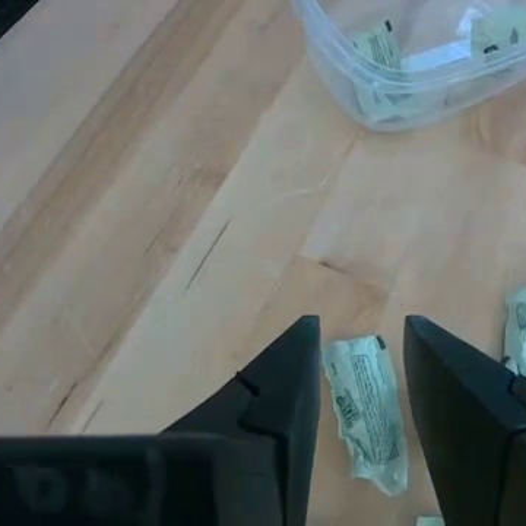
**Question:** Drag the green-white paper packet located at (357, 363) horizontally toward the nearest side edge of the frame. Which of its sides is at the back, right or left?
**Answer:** left

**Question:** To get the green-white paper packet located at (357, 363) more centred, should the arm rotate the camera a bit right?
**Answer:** yes

